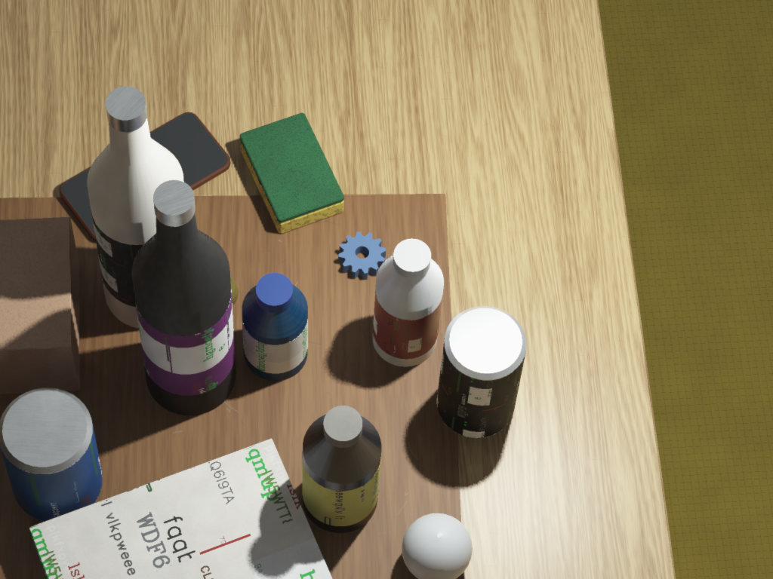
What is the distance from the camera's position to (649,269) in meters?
2.865

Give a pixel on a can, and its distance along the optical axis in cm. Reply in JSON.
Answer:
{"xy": [50, 453], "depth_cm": 178.4}

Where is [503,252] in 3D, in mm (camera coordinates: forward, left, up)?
(2008, -102, 33)

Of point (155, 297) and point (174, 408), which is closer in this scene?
point (155, 297)

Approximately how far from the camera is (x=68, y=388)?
1925 millimetres

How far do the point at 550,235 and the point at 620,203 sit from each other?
0.235 feet

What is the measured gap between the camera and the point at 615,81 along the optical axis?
2993 mm

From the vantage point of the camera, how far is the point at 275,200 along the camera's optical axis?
1993 mm

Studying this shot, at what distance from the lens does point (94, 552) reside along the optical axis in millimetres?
1830

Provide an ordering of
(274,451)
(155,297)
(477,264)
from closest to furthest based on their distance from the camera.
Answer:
(155,297) → (274,451) → (477,264)

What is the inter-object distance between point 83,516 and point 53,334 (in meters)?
0.150

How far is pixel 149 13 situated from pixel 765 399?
1.033 metres

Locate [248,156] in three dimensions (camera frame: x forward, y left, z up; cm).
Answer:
(201.5, 12.1, 11.7)

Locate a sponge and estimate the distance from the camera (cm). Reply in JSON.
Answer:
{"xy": [291, 173], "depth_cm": 200.6}

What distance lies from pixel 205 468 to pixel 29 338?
0.583 feet

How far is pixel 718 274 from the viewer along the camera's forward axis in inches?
112.82

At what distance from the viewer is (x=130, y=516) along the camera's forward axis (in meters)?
1.846

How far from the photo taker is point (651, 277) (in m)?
2.860

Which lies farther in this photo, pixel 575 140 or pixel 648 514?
pixel 575 140
